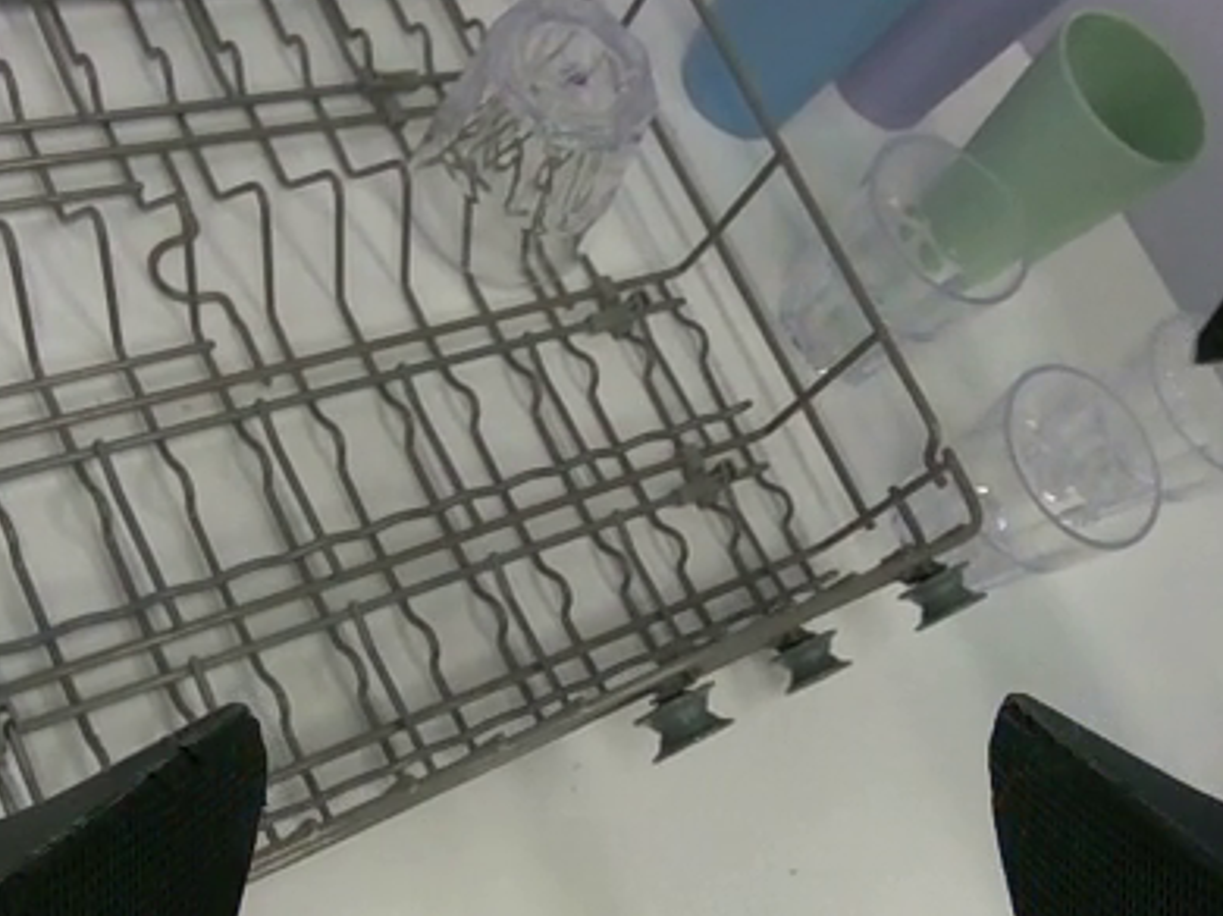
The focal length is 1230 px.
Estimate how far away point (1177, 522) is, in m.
0.655
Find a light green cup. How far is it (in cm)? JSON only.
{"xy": [1095, 127], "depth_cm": 52.5}
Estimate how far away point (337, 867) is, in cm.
40.9
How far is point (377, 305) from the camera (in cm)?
49.0
